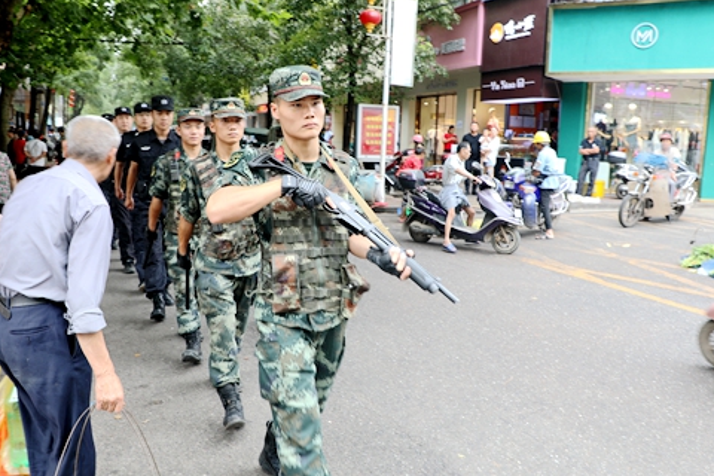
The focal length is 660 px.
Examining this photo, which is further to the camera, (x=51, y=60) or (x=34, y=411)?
(x=51, y=60)

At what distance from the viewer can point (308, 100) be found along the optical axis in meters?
2.54

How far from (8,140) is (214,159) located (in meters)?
16.3

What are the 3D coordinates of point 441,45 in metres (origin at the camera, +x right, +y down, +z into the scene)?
(2.73, -6.26, 21.32)

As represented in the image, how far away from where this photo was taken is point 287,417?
8.19 feet

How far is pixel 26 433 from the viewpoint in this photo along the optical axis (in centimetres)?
251

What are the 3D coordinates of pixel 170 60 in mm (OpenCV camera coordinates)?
(-6840, -6513, 24011)

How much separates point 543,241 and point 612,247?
3.39 ft

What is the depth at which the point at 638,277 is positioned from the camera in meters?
7.82

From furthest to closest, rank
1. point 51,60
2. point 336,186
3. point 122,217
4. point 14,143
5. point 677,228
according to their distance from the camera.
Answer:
point 14,143 > point 51,60 > point 677,228 > point 122,217 > point 336,186

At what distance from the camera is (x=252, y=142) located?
10369 mm

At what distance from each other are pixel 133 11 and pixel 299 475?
7.90m

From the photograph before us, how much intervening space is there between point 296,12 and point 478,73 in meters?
7.55

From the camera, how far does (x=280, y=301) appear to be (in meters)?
2.53

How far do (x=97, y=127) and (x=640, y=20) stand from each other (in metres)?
16.3

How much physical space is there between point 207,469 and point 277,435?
90 centimetres

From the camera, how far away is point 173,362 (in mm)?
4882

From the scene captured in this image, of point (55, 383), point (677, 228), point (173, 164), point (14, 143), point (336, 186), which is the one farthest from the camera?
point (14, 143)

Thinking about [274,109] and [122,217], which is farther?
[122,217]

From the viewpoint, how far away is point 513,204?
11.3m

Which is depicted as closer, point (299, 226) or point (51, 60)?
point (299, 226)

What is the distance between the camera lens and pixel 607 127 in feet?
56.8

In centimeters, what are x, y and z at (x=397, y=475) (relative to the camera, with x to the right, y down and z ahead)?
(20, 115, 322)
